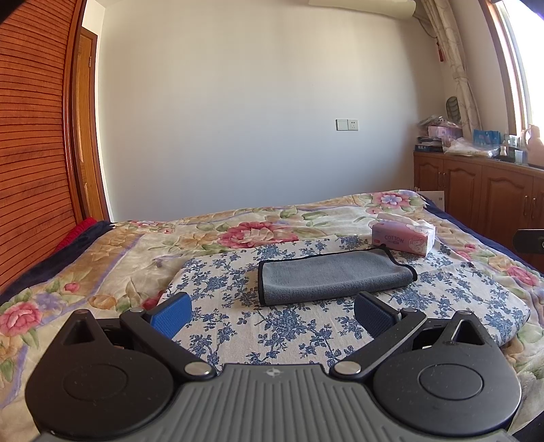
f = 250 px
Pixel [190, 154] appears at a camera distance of 168.1 centimetres.
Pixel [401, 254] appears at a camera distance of 55.5 centimetres.
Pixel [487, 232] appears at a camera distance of 107.1 centimetres.
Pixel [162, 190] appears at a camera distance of 174.9 centimetres.
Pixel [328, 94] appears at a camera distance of 160.0 centimetres.
